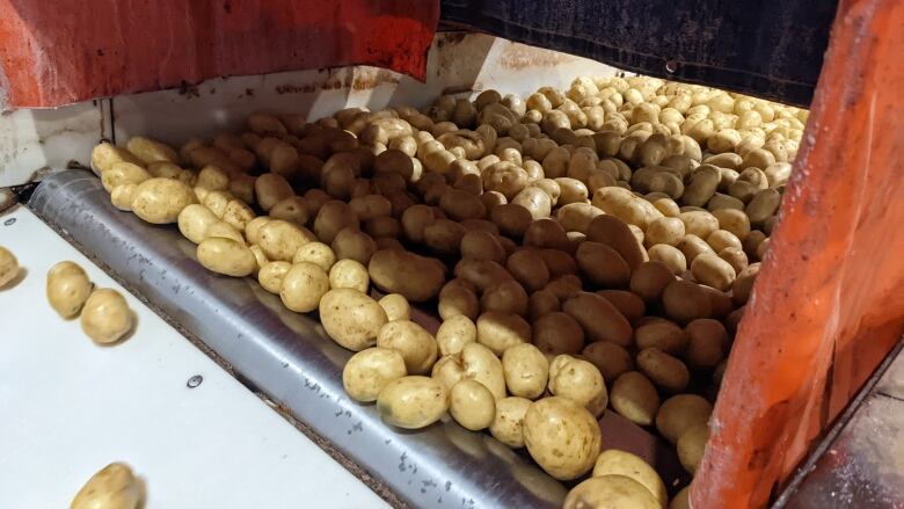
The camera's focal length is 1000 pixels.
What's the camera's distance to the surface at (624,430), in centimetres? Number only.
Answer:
103.7
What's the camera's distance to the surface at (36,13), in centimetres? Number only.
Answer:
125.1
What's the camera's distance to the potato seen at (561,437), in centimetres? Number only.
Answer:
93.1
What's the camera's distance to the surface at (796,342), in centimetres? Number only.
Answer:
66.8
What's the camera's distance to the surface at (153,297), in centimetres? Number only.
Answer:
120.4
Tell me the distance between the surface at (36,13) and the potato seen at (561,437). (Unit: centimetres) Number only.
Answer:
84.6
